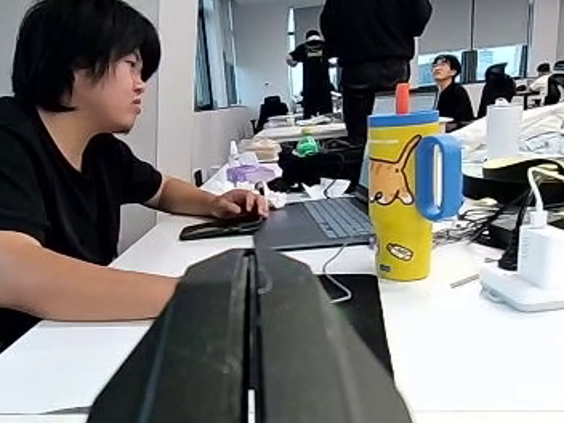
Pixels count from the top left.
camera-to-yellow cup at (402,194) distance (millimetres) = 596
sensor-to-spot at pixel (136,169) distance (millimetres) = 999
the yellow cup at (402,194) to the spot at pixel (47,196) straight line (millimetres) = 529
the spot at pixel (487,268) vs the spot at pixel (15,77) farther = spot at pixel (15,77)
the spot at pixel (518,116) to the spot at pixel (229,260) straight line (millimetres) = 1415
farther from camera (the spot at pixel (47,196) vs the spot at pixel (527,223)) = spot at pixel (47,196)
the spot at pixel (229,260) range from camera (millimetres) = 86
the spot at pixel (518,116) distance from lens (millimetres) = 1332
